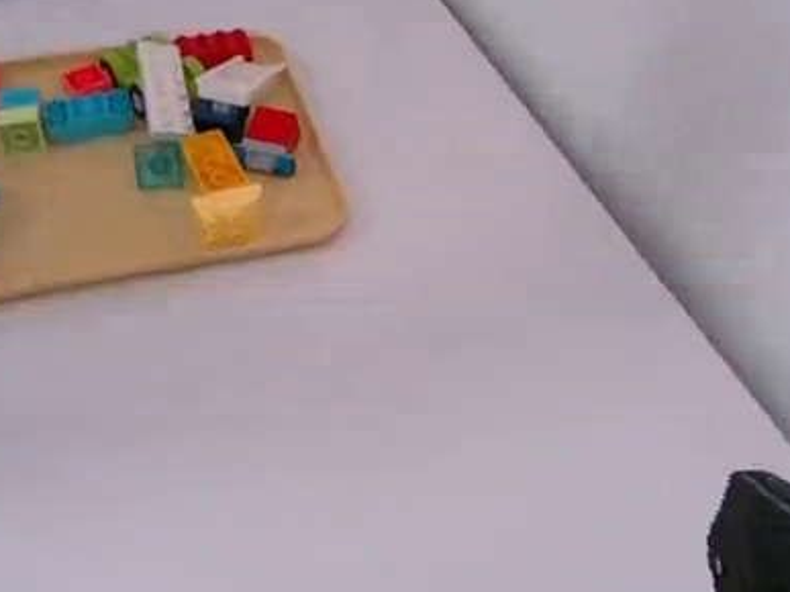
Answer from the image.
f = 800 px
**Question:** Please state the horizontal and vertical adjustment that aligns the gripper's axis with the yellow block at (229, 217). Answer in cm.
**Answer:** 7.1 to the left; 15.1 down

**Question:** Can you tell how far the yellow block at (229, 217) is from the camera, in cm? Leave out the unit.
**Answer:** 52.8

